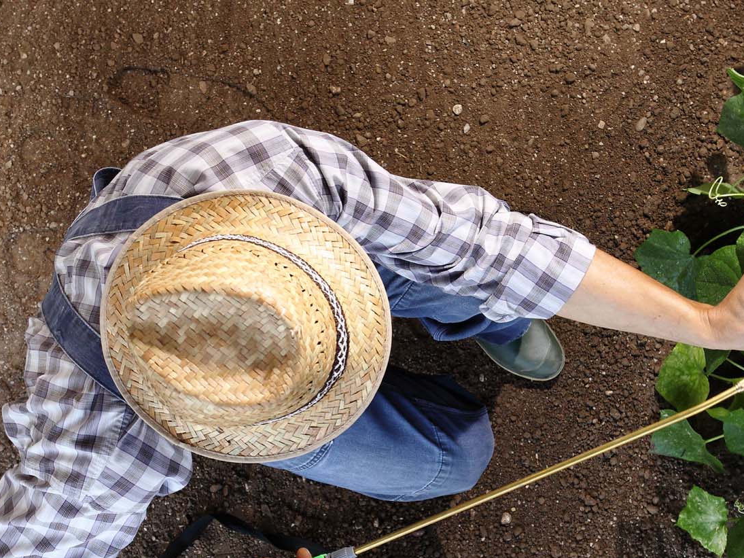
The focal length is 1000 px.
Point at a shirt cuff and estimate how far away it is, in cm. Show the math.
Position in the image: (543, 274)
Endpoints: (500, 321), (579, 232)
Apparent span = sqrt((579 - 500)^2 + (321 - 232)^2) = 119 px
Actual span ≈ 13.3 cm
Depth = focal length * actual span / apparent span = 1000 * 13.3 / 119 = 111.8 cm
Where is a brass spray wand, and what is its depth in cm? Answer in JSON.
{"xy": [514, 486], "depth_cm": 124.9}
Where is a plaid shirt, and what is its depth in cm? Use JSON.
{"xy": [136, 463], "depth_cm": 110.6}
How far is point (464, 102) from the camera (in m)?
1.562
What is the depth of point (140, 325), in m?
0.905
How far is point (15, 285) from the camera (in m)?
1.600
